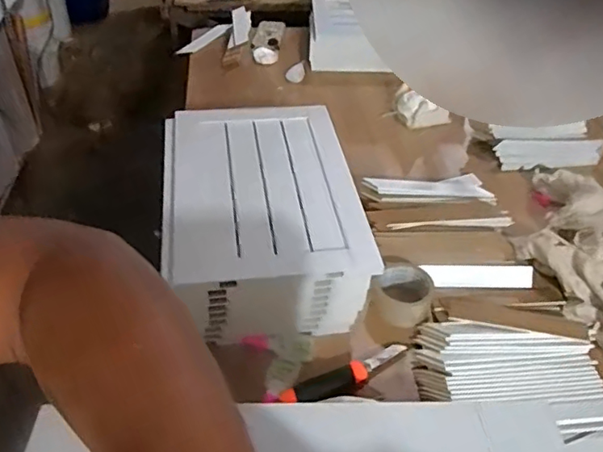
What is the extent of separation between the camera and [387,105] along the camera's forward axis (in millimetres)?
1321

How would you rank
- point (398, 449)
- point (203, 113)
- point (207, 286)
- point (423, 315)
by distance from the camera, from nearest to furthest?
point (398, 449)
point (207, 286)
point (423, 315)
point (203, 113)

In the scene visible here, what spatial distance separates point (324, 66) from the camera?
1.451 m

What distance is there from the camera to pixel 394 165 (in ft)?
3.677

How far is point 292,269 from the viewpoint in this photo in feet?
2.368

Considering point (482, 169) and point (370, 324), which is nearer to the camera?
point (370, 324)

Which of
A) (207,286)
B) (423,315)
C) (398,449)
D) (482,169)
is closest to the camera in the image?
(398,449)

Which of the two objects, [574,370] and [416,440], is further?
[574,370]

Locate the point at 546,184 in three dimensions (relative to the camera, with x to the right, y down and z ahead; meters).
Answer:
(0.480, -0.082, 1.082)

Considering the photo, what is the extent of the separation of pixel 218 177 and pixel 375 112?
1.816 feet

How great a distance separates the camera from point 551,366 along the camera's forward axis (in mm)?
772

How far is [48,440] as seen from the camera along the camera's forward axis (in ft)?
0.912

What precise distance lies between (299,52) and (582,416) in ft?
3.665

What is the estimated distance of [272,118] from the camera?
1.021 metres

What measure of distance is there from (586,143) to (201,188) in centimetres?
83.7

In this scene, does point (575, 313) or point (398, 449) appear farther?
point (575, 313)

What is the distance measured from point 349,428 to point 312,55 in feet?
4.228

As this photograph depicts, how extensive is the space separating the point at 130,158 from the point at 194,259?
171.0 centimetres

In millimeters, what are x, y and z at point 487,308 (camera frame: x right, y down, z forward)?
(285, 127, 845)

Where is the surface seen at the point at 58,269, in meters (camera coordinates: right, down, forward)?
(-0.122, 0.022, 0.278)

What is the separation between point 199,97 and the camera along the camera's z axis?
1293mm

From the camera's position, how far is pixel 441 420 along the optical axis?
295 mm

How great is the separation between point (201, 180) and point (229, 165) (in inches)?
2.47
